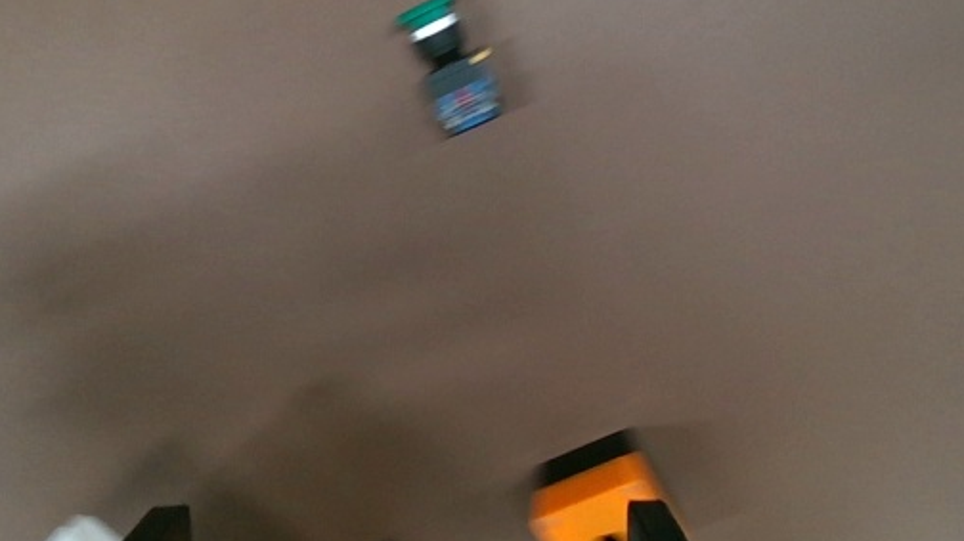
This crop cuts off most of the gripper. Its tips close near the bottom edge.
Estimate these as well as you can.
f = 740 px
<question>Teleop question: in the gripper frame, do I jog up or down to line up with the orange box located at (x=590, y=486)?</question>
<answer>Down.</answer>
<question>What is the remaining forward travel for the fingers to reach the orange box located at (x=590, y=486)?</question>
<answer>About 31 centimeters.</answer>
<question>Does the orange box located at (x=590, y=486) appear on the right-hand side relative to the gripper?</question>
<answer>Yes.</answer>
